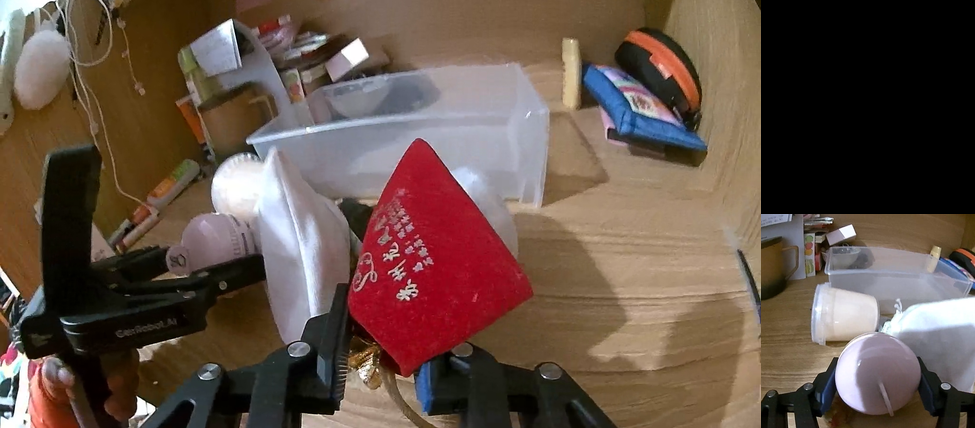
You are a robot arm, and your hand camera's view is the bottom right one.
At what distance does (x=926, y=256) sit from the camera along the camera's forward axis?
0.307 m

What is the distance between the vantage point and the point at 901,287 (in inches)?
7.35

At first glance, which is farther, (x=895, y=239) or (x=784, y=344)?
(x=895, y=239)

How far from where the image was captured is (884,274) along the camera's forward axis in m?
0.169

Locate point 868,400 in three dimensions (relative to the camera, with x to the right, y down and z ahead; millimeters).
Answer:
(0, 51, 77)

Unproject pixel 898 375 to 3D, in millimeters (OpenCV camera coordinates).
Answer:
(19, 34, 79)

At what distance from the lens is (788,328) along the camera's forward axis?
0.168 m

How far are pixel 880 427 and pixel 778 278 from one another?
28.4 centimetres

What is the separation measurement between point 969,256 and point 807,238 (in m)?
0.474

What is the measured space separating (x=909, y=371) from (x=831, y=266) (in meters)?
0.156

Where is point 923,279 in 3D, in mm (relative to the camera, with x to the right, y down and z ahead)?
(81, -62, 182)

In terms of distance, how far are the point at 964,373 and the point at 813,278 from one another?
0.333 m

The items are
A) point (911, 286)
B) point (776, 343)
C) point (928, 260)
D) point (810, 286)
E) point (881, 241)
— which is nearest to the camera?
point (776, 343)

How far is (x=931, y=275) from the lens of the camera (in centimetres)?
17.7

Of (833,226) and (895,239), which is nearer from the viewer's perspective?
(833,226)

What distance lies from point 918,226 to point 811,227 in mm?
329

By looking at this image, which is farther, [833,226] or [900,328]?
[833,226]

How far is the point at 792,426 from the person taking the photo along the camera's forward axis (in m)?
0.078

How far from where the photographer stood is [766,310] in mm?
192

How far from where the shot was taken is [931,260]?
0.302 meters

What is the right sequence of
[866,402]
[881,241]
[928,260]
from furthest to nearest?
[881,241] → [928,260] → [866,402]

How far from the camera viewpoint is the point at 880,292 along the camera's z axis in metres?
0.189

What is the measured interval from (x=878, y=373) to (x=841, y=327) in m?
0.063
